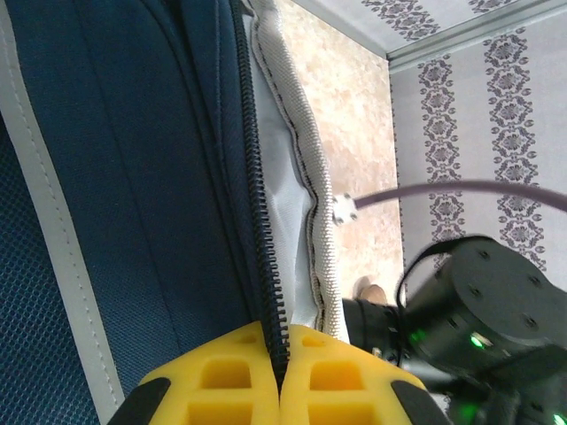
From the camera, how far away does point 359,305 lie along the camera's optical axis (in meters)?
0.240

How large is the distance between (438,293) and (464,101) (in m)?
0.686

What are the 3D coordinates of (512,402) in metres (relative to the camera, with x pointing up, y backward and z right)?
(-0.107, -0.197, 0.134)

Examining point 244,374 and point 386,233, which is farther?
point 386,233

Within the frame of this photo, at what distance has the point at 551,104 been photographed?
63.0 cm

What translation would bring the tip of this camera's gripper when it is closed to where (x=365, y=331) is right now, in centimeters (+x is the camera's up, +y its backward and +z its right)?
(-4.2, -13.3, 5.6)

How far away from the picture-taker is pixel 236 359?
72 mm

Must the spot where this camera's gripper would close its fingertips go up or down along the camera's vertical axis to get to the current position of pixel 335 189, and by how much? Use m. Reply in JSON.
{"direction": "up", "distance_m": 0.078}

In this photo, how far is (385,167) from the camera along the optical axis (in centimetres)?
71.8

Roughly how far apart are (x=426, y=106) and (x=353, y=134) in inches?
10.62

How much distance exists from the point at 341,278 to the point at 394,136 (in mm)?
431

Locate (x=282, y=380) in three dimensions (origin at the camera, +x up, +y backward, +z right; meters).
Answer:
(-0.032, -0.067, 0.001)

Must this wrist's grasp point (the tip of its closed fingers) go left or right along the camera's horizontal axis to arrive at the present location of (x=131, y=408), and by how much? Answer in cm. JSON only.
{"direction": "left", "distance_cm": 2.4}

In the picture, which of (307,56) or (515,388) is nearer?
(515,388)

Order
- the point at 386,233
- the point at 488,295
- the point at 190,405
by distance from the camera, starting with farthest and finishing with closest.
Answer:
1. the point at 386,233
2. the point at 488,295
3. the point at 190,405

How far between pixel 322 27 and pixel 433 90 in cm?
33.6

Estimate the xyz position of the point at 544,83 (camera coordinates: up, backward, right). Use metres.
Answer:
(0.244, -0.637, 0.493)

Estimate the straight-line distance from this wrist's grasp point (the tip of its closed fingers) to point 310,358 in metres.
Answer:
0.023

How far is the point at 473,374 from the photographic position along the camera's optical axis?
0.206 metres

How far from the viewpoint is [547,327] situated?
0.169m

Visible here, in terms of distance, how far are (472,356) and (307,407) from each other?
0.171 m

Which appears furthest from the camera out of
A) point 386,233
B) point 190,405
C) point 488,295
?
point 386,233

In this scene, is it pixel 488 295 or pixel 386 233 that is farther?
pixel 386 233

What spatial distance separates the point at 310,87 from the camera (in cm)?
54.4

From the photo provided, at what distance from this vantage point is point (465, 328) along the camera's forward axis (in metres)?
0.174

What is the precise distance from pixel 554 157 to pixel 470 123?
0.162 m

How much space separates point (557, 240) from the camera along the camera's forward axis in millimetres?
629
